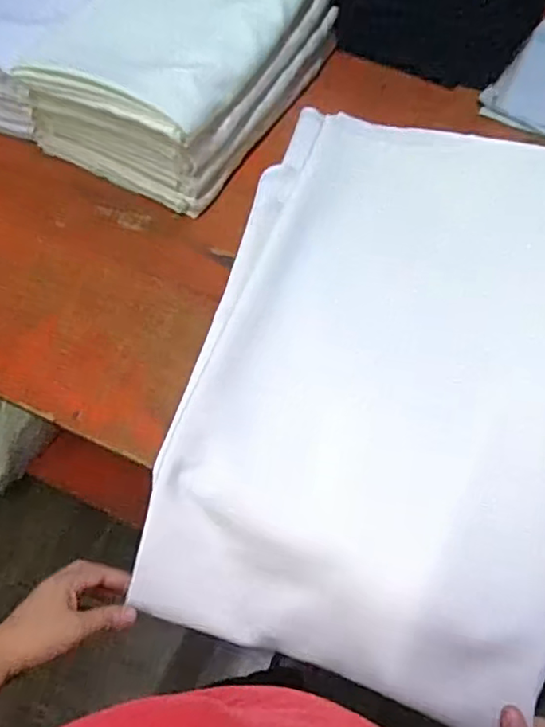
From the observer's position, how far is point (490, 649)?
51.4 centimetres

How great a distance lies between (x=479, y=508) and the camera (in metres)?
0.568

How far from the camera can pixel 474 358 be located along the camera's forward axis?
63.5 cm

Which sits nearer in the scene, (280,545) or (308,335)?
(280,545)

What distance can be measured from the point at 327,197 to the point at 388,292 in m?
0.150

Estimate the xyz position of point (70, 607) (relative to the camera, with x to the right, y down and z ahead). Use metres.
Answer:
(-0.180, 0.219, 0.527)

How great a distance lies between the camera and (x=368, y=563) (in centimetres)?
58.3

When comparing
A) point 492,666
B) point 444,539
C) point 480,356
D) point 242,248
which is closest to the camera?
point 492,666

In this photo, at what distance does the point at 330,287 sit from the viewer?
67.9 centimetres

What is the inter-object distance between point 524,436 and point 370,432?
15.5 centimetres

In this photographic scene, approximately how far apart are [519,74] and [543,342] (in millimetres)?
489

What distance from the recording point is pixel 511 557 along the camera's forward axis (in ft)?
1.750

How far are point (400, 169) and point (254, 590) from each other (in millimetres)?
543

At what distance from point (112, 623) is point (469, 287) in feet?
1.700

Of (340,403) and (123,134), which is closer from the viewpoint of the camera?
(340,403)

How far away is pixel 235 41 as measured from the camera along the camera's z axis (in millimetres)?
712

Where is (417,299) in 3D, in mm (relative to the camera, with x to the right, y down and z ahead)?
(169, -75, 679)

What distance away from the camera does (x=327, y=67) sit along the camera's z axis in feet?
2.933

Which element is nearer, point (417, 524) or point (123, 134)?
point (417, 524)

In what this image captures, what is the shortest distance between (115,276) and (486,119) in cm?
58.3

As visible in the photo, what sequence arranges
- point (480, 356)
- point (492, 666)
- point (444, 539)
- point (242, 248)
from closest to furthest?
point (492, 666)
point (444, 539)
point (480, 356)
point (242, 248)

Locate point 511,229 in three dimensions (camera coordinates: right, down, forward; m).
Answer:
(0.291, -0.163, 0.705)

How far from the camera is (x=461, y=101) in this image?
2.887 ft
